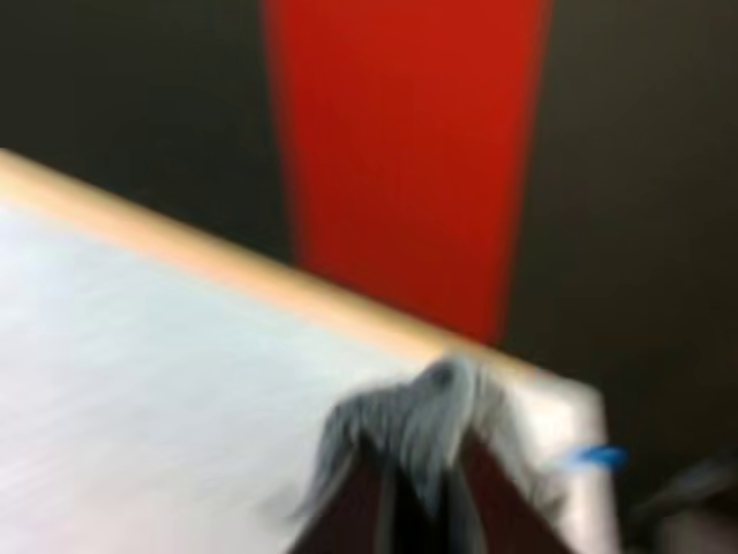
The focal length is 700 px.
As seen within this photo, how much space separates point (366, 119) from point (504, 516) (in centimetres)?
65.7

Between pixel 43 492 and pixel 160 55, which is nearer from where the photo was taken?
pixel 43 492

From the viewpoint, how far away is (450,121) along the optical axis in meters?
0.684

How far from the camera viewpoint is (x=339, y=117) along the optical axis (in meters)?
0.727

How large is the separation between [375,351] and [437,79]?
10.32 inches

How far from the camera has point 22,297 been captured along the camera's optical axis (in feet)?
1.625

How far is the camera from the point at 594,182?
2.274ft

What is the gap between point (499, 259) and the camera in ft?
2.644

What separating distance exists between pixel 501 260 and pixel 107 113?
18.77 inches

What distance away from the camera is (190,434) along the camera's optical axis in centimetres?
48.7

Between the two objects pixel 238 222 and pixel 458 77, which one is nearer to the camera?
pixel 458 77

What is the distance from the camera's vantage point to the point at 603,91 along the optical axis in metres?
0.621

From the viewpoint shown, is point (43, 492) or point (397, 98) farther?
point (397, 98)

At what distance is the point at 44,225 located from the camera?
0.532m

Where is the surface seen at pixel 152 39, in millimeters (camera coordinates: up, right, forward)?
(251, -228, 718)

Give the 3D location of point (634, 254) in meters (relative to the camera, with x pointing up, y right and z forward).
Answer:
(0.035, 0.273, 0.750)

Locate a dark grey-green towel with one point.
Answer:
[423, 418]

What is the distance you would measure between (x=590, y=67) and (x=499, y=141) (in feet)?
0.362
